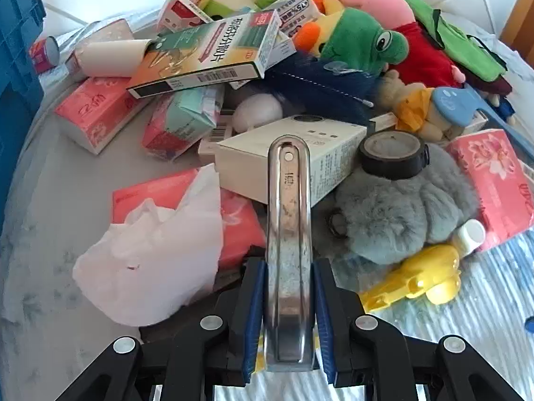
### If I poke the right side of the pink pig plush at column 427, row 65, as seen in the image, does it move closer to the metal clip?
Yes

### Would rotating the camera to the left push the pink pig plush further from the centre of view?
Yes

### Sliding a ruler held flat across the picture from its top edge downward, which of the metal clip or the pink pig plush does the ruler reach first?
The pink pig plush

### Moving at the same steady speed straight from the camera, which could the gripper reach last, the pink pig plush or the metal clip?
The pink pig plush

